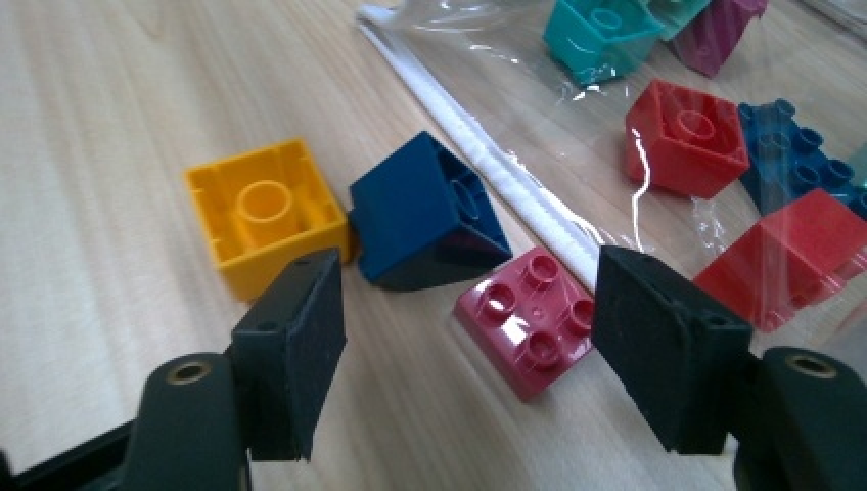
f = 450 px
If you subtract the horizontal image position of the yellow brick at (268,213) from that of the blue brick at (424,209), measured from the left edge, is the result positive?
yes
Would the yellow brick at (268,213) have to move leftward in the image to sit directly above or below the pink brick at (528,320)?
no
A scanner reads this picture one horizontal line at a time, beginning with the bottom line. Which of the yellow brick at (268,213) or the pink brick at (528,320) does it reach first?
the pink brick
